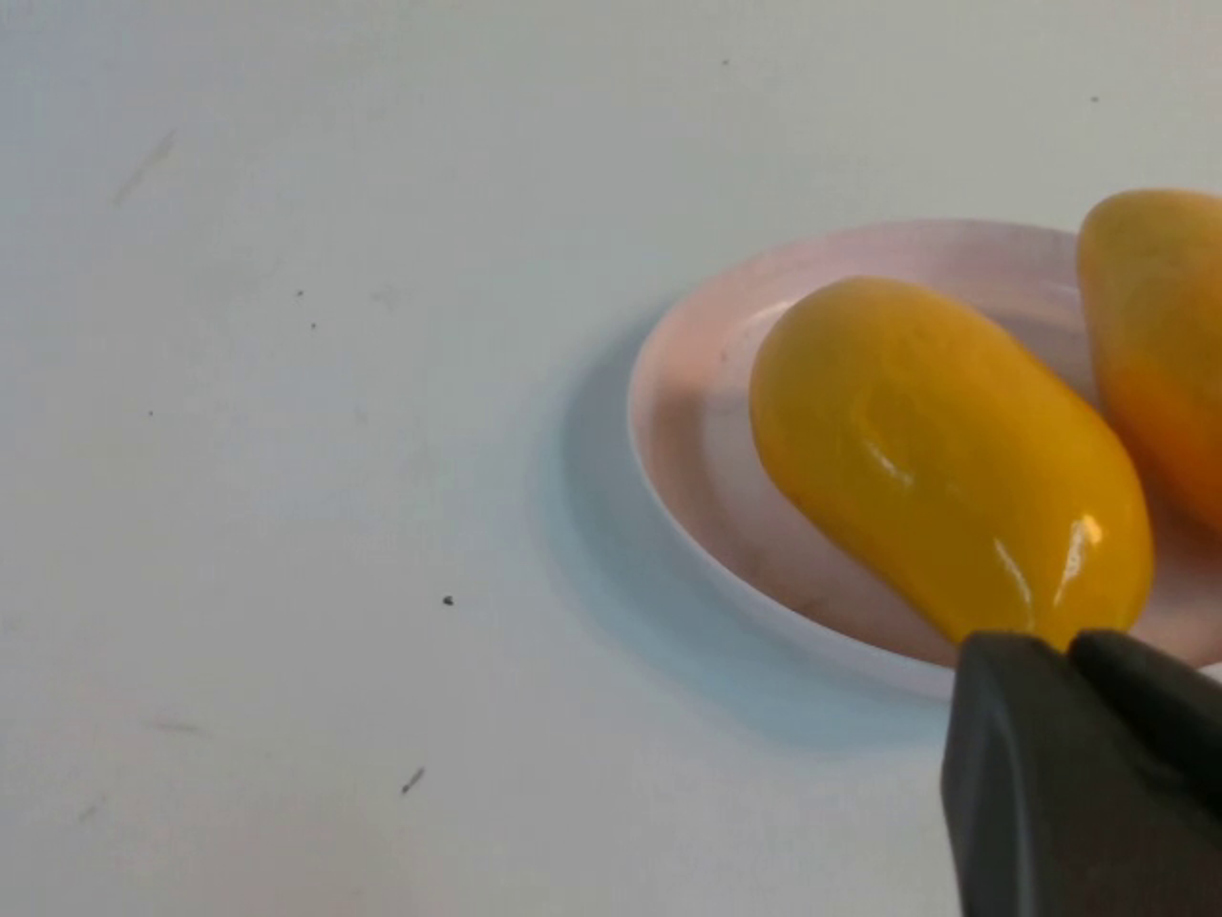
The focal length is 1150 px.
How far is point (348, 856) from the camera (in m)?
0.24
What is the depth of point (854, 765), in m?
0.25
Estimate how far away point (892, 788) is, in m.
0.24
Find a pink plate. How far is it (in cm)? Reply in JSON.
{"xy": [753, 543], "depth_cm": 29.9}
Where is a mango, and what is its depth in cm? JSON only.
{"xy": [940, 453], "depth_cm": 24.2}
